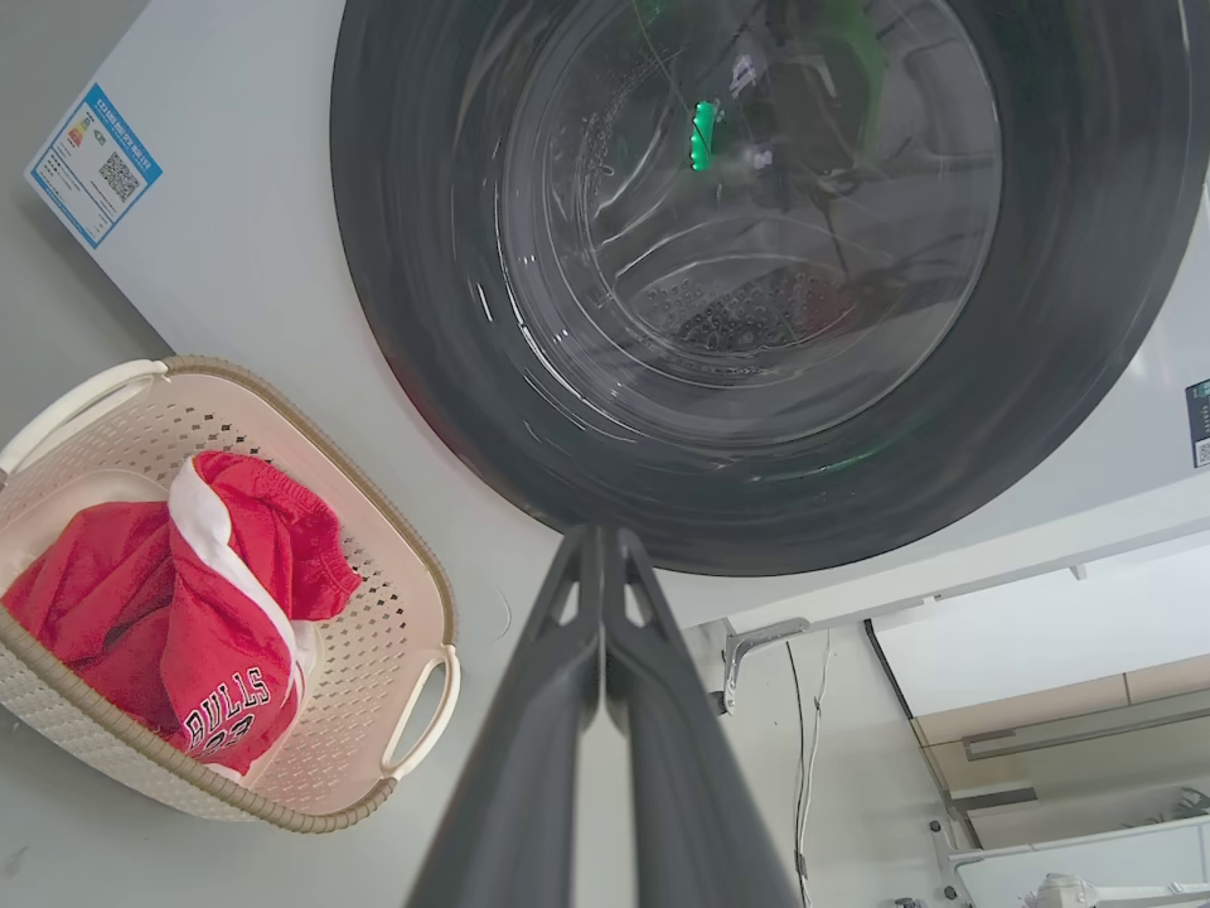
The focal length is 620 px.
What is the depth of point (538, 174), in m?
0.390
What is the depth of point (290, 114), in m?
0.375
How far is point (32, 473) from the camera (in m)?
0.296
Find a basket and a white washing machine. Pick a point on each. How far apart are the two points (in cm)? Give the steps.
Basket: at (161, 411), depth: about 38.3 cm
White washing machine: at (822, 285), depth: about 40.0 cm
Difference in the image plane: about 42.7 cm
Depth difference = 40.0 - 38.3 = 1.7 cm
Total distance = sqrt(difference in the image plane^2 + depth difference^2) = sqrt(42.7^2 + 1.7^2) = 42.7 cm
